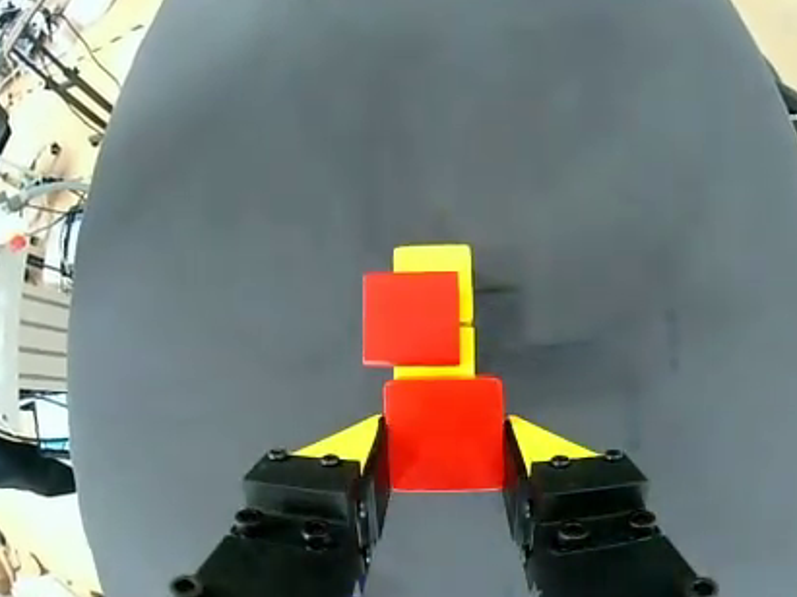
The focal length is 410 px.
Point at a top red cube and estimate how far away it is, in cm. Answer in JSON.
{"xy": [412, 311], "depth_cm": 12.7}
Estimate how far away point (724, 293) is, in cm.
24.2
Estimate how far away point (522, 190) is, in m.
0.261
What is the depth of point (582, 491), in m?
0.069
